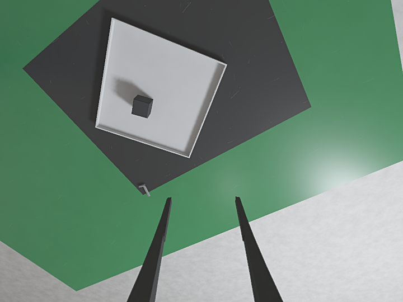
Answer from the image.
the tray at pixel column 160, row 80 → the cube at pixel column 142, row 106 length (cm): 5.6
estimated depth of the hex key at pixel column 145, row 188 (cm): 49.6
the cube at pixel column 142, row 106 z-depth (cm): 37.7
distance the spot at column 215, row 155 to the spot at column 80, row 105 (cm): 27.5
depth to the tray at pixel column 160, row 80 (cm): 38.4
range to the spot at column 74, row 91 (cm): 39.8
